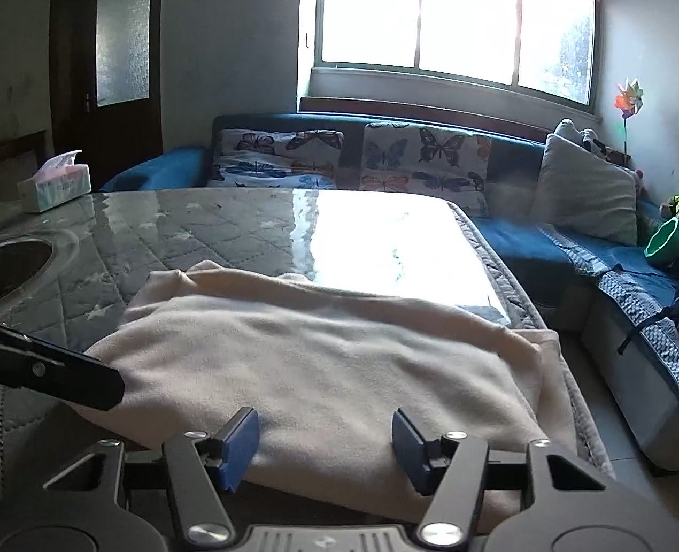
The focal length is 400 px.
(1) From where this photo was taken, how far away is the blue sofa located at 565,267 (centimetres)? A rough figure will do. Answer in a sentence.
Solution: Along the camera's viewing axis, the blue sofa located at 565,267 is 136 centimeters out.
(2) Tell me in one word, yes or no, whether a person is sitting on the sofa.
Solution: No
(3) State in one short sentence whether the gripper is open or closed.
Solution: The gripper is open.
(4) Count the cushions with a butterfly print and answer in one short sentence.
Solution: There are two cushions with a butterfly print.
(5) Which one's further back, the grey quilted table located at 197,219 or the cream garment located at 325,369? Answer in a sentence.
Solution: For the grey quilted table located at 197,219 versus the cream garment located at 325,369, the deeper object is the grey quilted table.
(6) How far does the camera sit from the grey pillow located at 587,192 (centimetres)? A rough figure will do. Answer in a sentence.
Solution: Seen from the camera, the grey pillow located at 587,192 lies at a depth of 173 centimeters.
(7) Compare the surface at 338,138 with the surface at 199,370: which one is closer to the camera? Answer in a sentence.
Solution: The surface at 338,138 and the surface at 199,370 differ in depth, and the closer of them is the surface at 199,370.
